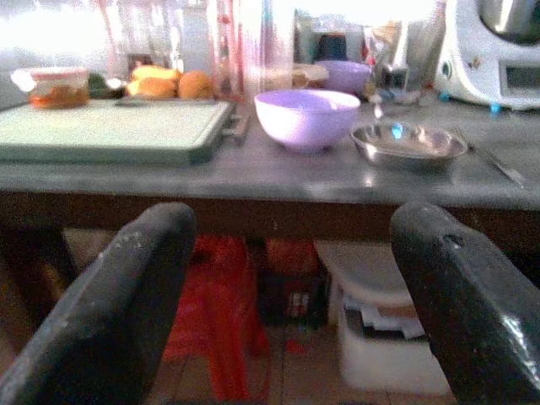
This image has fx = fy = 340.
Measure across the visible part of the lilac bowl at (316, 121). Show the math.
True size ≈ 12.4 cm
Edges: (260, 121), (356, 121)
Apparent size = 356 - 260 = 96 px
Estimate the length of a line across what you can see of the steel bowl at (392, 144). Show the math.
True size ≈ 12.4 cm
Edges: (353, 141), (466, 151)
Apparent size = √((466 - 353)² + (151 - 141)²) = 113 px
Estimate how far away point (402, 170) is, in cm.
38.7
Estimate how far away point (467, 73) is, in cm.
68.4
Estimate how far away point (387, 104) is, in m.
0.73
